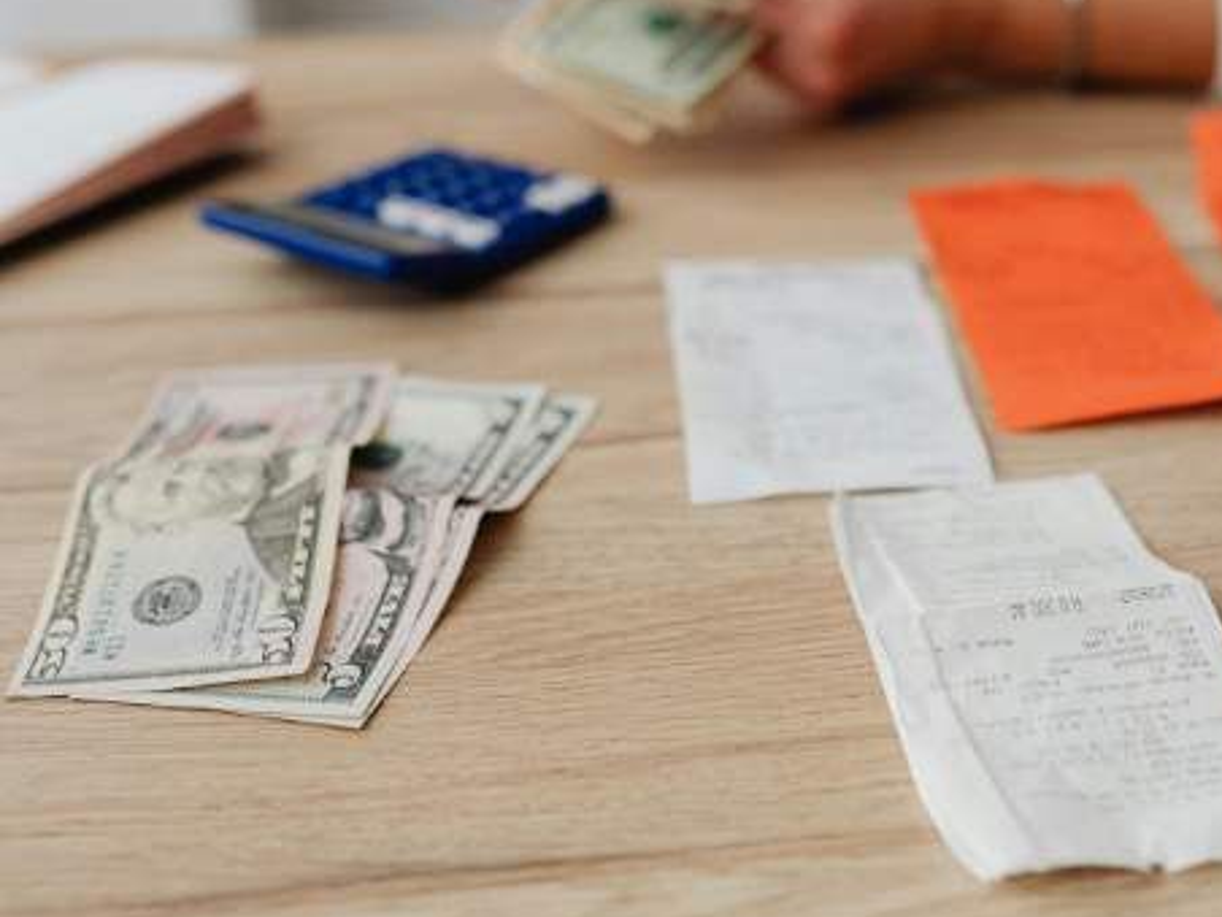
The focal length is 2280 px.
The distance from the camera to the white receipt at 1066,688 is 54.2 centimeters.
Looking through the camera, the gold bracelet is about 89.4 centimeters away.
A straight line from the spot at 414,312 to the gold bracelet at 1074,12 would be 31.6 centimeters long.
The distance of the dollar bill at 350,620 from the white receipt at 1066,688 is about 17.8 centimeters.
